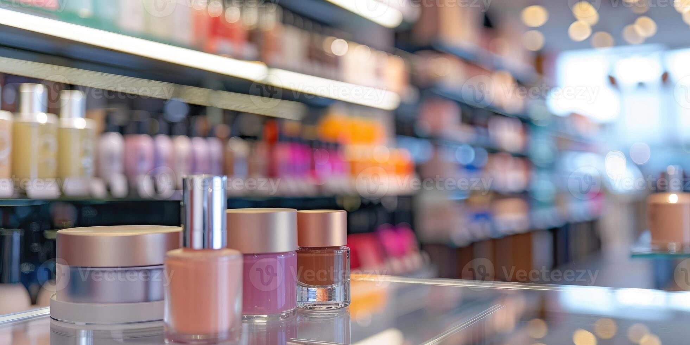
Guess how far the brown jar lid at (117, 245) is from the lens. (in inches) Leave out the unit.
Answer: 16.4
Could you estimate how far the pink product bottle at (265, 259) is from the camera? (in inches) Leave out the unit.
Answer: 16.8
